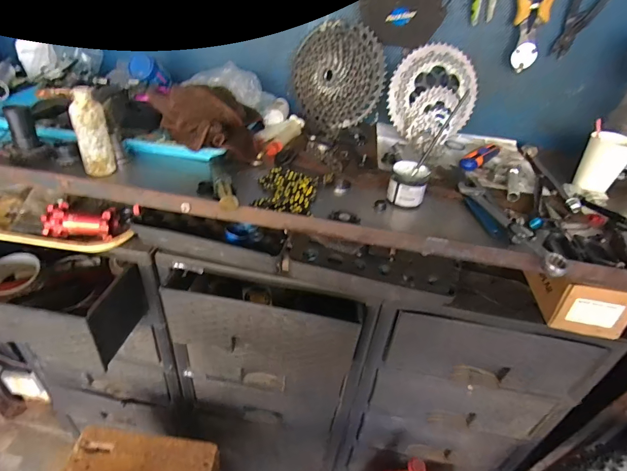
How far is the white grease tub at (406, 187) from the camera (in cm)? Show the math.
Edge pixels: (413, 161), (402, 208)
True span ≈ 7.0 cm
Span in the image = sqrt((413 - 402)^2 + (208 - 161)^2) = 48 px
Focal length ≈ 360 px
Distance from the camera = focal length * true span / span in the image = 360 * 7.0 / 48 = 52.5 cm
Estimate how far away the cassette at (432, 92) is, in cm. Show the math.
Edge pixels: (434, 43), (434, 155)
True span ≈ 21.2 cm
Span in the image = 155 - 43 = 112 px
Distance from the camera = focal length * true span / span in the image = 360 * 21.2 / 112 = 68.1 cm
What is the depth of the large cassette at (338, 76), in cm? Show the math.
Edge pixels: (335, 19), (335, 134)
True span ≈ 21.8 cm
Span in the image = 134 - 19 = 115 px
Distance from the camera = focal length * true span / span in the image = 360 * 21.8 / 115 = 68.2 cm
